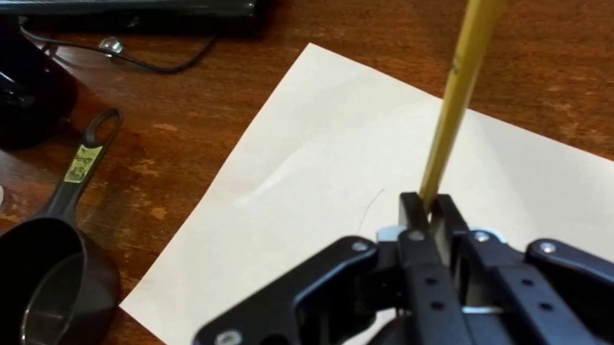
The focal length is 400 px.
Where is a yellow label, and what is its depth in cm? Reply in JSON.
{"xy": [88, 153], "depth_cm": 25.3}
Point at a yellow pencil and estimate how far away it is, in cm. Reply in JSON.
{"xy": [473, 29], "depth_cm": 9.6}
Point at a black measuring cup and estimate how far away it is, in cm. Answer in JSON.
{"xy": [59, 273], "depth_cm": 25.9}
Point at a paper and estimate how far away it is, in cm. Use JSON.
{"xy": [328, 156], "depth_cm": 26.7}
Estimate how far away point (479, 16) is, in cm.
9.3
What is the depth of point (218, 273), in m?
0.25
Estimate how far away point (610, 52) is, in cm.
26.2
